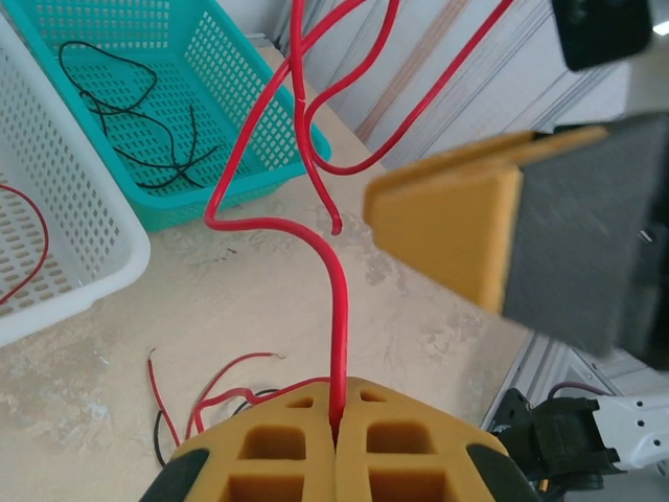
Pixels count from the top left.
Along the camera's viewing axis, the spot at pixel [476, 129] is 68.8 cm out.
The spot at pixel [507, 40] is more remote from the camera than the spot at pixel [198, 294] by 16.2 cm.
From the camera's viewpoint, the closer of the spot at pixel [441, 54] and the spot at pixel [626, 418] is the spot at pixel [626, 418].
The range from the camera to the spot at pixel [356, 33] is 74.7 cm.
